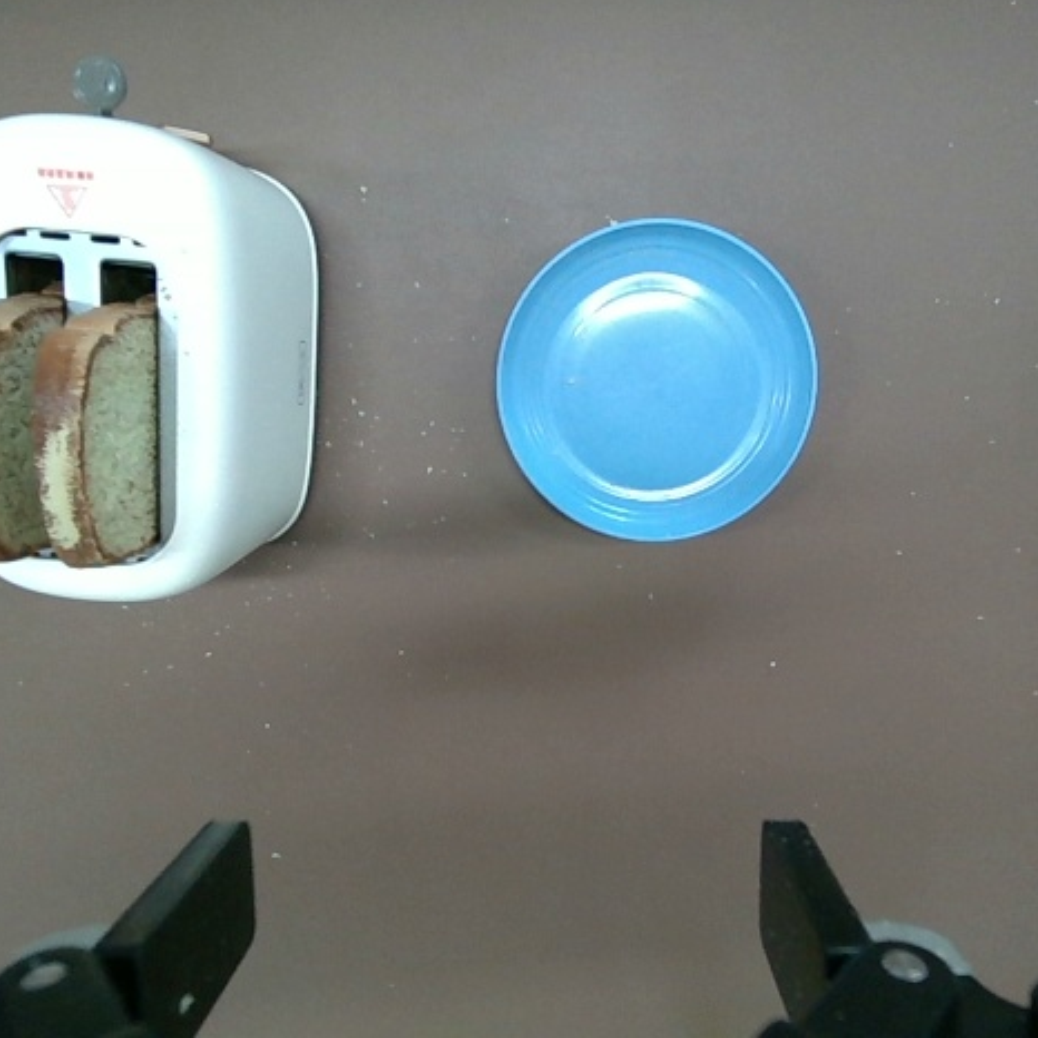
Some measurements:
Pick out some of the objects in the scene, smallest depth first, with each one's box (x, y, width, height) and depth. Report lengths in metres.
- bread slice: [31, 298, 129, 268], 0.339 m
- blue plate: [497, 218, 320, 323], 0.549 m

